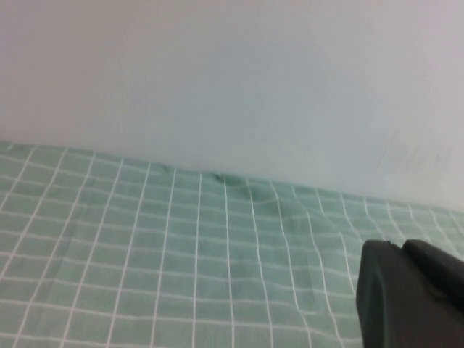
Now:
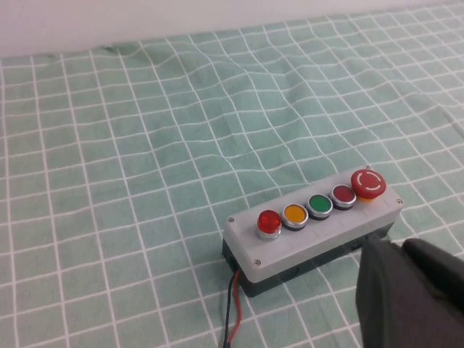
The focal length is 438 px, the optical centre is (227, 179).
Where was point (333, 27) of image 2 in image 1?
[434, 219]
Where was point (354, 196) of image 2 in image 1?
out of view
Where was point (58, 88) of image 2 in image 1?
[162, 196]
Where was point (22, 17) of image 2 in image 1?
[156, 131]
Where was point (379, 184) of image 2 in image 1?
out of view
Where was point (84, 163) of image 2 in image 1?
[162, 271]
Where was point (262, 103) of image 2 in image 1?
[350, 268]
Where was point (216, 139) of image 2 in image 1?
[295, 289]
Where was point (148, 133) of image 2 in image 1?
[230, 261]
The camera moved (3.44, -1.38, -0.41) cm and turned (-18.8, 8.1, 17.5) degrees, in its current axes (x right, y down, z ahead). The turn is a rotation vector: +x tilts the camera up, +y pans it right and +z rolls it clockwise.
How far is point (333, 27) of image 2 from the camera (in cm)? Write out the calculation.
Match in image 1: (434, 219)
Lens distortion: small
Corrected for the turn = (434, 219) rotated by (18.8, -8.1, -17.5) degrees = (351, 22)
Shift in x = 351 - 333 = 18 px
Pixels from centre = 351 - 227 = 124 px
Depth = (focal length * move right - pixels from centre * move ahead) / shift = (438 * 3.44 - 124 * (-0.41)) / 18 = (1506.72 - (-50.84)) / 18 = 1557.56 / 18 = 86.5 cm
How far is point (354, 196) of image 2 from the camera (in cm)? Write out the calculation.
Match in image 1: out of view, so can't triangulate
Depth: about 49.4 cm
